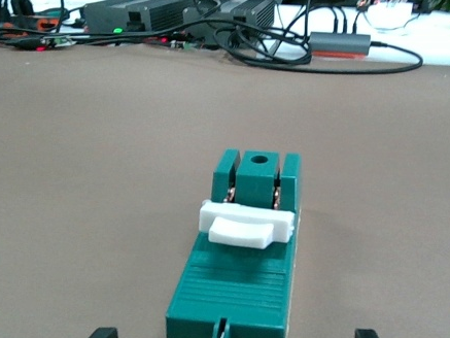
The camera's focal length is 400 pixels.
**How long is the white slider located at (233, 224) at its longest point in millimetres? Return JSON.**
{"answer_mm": 39}

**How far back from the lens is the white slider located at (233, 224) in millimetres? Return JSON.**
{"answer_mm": 159}

